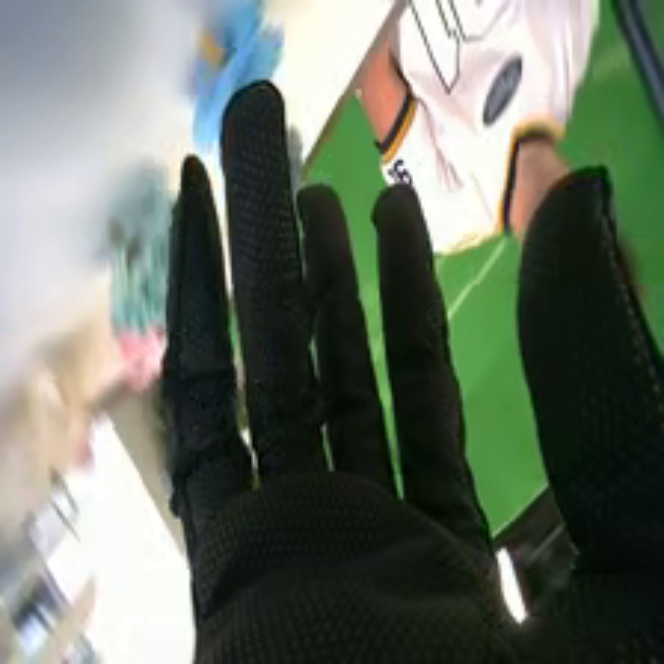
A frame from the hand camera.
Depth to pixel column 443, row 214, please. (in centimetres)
About 75.0 centimeters.
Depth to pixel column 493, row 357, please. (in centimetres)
About 123.2 centimeters.
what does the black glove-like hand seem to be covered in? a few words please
textured black fabric
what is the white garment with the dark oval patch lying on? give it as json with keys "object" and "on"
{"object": "white garment", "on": "green surface"}
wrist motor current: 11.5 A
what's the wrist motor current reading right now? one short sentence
the wrist motor current is 11.5 A.
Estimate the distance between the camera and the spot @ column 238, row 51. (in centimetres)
About 14.1 centimeters.
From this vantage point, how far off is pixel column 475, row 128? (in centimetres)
About 69.9 centimeters.
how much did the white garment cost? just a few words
can't tell from the photo
